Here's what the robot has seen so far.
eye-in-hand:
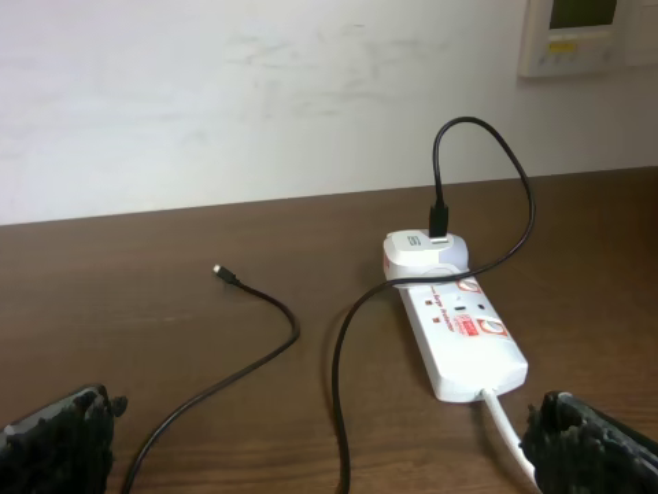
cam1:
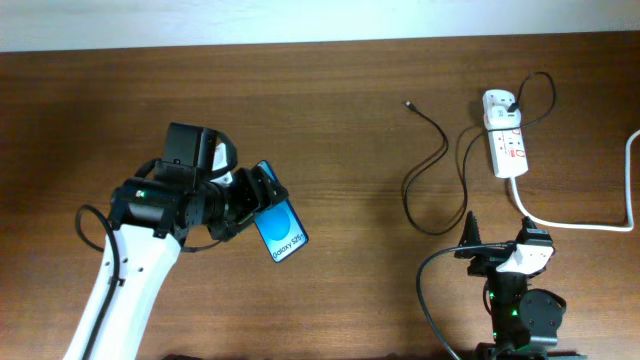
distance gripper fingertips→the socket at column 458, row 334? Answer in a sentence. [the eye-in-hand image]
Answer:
Distance from the claw tips to the socket at column 458, row 334 is estimated at 249 millimeters.
